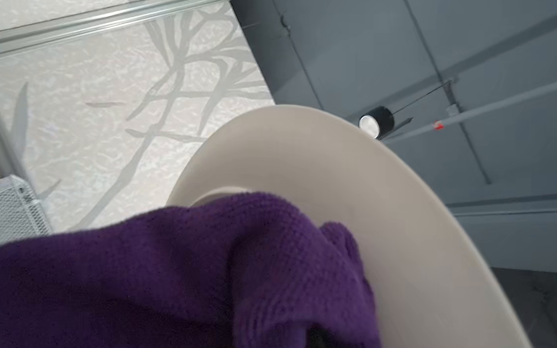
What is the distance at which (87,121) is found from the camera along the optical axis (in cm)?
66.8

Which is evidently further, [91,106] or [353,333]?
[91,106]

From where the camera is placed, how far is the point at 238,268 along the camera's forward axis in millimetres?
81

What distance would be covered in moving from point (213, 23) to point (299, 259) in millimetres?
841

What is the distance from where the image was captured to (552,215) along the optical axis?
1862mm

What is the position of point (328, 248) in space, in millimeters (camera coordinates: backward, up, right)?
(-80, -16, 12)

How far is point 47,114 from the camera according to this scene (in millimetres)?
639

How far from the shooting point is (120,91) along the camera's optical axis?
0.700 meters

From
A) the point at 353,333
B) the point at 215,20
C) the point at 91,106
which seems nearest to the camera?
the point at 353,333

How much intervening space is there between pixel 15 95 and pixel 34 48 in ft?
0.315

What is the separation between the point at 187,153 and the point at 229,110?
0.475 feet

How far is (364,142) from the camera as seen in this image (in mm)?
118

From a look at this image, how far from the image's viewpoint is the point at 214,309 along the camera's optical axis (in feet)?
0.285

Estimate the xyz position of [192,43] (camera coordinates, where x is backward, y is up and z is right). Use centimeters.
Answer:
(-78.2, 29.8, -20.8)

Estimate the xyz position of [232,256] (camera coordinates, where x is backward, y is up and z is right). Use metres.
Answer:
(-0.085, -0.019, -0.012)

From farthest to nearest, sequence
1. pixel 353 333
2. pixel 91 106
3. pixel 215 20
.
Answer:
pixel 215 20, pixel 91 106, pixel 353 333

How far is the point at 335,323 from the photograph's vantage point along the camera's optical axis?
7.5 cm

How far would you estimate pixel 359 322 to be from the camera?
0.255ft

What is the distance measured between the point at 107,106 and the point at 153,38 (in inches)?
7.25

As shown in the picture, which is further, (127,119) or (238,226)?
(127,119)

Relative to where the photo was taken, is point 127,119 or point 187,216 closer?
point 187,216

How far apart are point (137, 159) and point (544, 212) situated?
2218 mm
